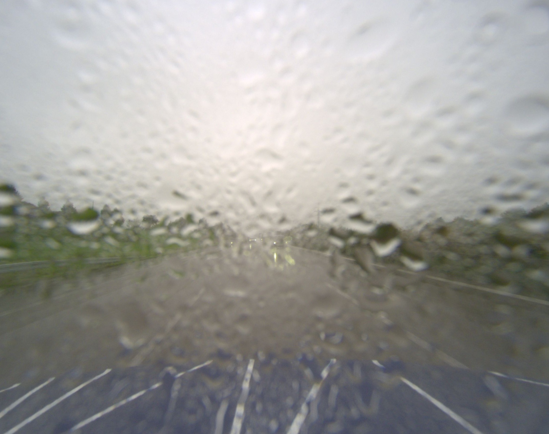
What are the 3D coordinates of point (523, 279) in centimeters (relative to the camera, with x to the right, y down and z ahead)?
(647, 167, 680)

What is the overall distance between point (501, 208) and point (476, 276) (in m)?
2.43

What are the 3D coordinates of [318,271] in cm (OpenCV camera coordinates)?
(190, 248, 1081)

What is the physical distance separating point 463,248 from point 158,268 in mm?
13832

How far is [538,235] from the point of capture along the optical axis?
8477mm

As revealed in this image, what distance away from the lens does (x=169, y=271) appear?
11678 mm

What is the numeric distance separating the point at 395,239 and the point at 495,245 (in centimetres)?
533

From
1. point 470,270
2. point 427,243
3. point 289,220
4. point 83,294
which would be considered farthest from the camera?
point 427,243

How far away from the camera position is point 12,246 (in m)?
21.9

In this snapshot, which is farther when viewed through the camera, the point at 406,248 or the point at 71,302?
the point at 406,248

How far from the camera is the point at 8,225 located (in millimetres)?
29283

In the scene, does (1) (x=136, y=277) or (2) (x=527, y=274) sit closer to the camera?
(2) (x=527, y=274)

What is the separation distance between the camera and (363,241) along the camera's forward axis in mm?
16547

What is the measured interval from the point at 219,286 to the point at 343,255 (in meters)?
12.5

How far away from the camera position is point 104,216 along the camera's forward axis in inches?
2040

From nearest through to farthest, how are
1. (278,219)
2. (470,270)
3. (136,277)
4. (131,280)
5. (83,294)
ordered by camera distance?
(278,219) → (83,294) → (470,270) → (131,280) → (136,277)

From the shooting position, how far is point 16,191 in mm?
33055

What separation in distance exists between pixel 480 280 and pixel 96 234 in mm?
55919

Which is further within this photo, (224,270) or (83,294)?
(224,270)

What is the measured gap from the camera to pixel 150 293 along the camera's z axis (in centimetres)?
685

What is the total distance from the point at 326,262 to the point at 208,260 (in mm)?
8297

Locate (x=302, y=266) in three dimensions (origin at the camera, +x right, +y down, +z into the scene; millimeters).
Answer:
(1429, 2612, 12659)

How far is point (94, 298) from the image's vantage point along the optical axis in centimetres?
631
